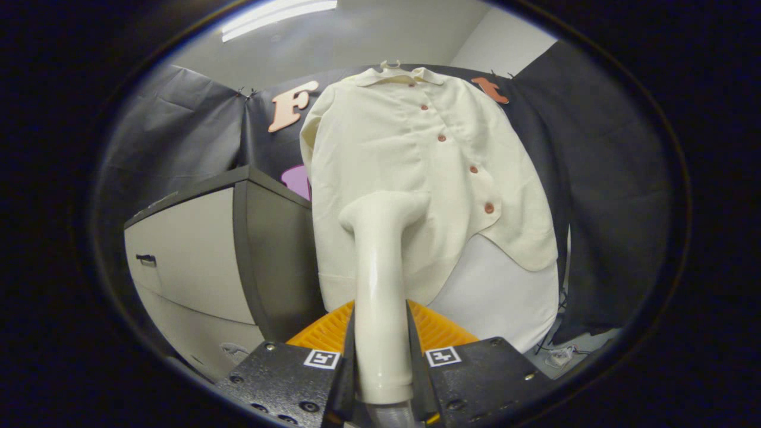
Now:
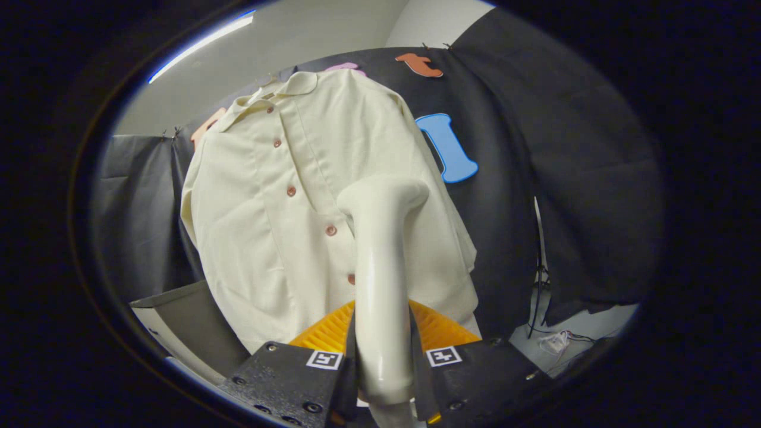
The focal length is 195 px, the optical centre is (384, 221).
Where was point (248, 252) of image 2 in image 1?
[391, 170]
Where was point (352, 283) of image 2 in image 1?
[481, 211]
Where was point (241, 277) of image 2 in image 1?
[372, 191]
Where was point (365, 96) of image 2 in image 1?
[480, 101]
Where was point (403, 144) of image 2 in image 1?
[510, 137]
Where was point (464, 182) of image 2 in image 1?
hidden
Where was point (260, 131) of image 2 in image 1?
[406, 95]
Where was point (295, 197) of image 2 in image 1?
[444, 143]
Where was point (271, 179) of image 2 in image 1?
[422, 127]
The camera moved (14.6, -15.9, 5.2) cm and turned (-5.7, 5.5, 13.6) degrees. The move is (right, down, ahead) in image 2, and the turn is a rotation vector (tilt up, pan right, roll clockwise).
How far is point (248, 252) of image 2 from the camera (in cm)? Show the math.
Match in image 1: (391, 170)
Lens distortion: too large to triangulate
Estimated depth ≈ 21.7 cm
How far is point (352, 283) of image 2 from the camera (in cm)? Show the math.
Match in image 1: (481, 211)
Lens distortion: too large to triangulate
Estimated depth ≈ 22.0 cm
